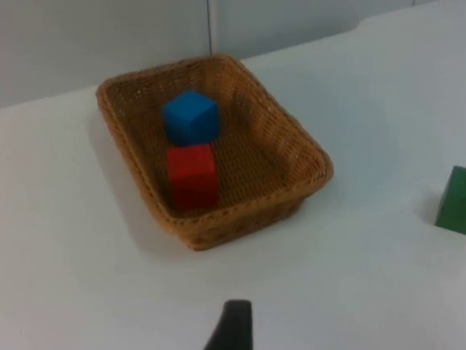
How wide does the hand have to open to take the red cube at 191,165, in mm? Roughly 48 mm
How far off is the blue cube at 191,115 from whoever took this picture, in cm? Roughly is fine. Roughly 59 cm
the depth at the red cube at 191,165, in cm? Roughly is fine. Roughly 53 cm
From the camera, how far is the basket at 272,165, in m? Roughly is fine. Roughly 0.60 m
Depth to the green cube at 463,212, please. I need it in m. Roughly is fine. Roughly 0.52 m
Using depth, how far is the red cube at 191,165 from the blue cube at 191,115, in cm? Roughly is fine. Roughly 9 cm
